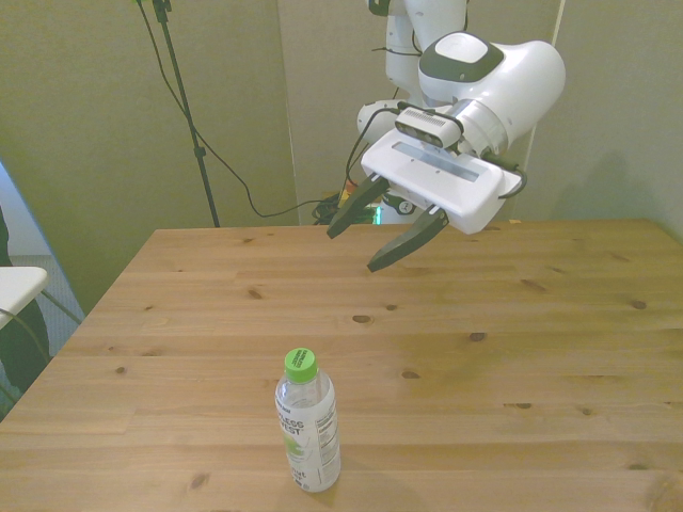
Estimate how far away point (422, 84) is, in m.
0.55
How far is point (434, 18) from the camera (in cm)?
65.9
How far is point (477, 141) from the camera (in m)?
0.47
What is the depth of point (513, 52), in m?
0.50
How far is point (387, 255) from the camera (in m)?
0.46
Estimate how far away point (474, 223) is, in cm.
43.0
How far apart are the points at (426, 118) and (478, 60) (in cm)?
8.8
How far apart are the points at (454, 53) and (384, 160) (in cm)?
15.2
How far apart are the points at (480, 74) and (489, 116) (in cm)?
6.3
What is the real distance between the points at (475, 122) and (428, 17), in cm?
29.5
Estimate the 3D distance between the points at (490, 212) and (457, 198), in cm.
3.8
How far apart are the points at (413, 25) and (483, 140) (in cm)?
32.9
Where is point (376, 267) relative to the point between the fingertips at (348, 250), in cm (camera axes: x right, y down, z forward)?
3.0, 1.9, -3.3
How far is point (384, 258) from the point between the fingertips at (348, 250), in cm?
5.4
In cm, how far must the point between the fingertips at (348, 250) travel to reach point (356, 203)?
6.5
